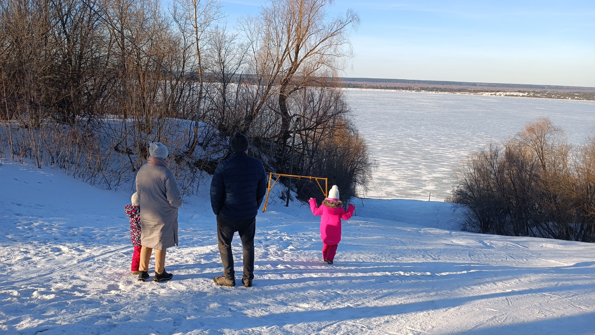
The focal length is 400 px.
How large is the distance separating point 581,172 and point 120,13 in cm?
2917

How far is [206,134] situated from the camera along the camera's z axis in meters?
18.3

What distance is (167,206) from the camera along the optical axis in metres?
4.47

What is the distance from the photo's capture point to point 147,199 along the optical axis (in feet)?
14.6

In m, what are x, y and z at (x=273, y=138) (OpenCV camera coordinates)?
(-1.27, -1.56, 21.81)

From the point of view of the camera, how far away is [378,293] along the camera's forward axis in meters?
4.91

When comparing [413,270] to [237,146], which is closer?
[237,146]

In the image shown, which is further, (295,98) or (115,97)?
(295,98)

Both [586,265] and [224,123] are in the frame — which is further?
[224,123]

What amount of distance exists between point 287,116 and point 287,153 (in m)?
2.17

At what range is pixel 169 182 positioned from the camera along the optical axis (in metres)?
4.35

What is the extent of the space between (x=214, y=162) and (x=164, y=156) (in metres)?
13.4

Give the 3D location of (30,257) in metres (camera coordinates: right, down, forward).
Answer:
(-3.52, 1.19, 5.33)

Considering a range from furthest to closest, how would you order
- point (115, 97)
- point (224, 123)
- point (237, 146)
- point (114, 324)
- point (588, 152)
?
point (588, 152), point (224, 123), point (115, 97), point (237, 146), point (114, 324)

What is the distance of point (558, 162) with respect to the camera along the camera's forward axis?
29641 mm

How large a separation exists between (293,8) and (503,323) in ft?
60.2

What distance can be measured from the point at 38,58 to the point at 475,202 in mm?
30818

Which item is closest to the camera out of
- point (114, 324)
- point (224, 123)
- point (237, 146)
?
point (114, 324)

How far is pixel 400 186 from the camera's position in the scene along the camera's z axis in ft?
119

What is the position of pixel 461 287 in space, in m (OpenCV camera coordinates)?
(2.17, 1.59, 5.36)

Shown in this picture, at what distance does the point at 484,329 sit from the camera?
413cm

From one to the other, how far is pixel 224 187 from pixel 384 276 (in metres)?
2.65

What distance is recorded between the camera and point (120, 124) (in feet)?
47.1
